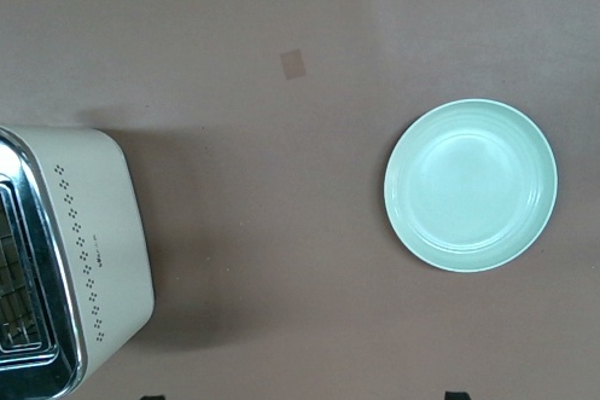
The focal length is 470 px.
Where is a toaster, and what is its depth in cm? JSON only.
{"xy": [46, 221], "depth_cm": 38.6}
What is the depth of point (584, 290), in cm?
58.2
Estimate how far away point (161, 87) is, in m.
0.538
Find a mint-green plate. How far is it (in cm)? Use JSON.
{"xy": [472, 168], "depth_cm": 54.9}
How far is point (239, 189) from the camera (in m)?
0.560
